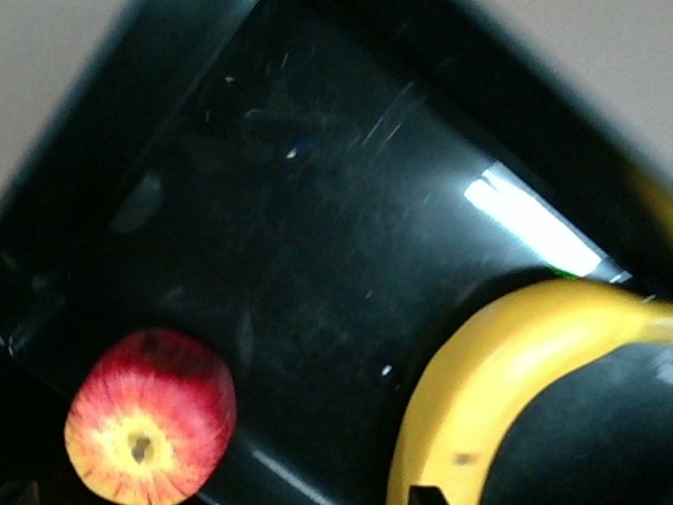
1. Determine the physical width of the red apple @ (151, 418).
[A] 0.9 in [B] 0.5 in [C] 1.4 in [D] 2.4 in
D
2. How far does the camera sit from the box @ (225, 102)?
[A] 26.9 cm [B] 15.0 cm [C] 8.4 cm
A
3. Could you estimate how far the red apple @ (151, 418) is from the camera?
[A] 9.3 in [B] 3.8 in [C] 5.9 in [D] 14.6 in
A
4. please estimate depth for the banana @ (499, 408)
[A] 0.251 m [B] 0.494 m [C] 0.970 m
A
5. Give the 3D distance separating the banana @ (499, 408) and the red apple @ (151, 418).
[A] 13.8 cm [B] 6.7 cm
A
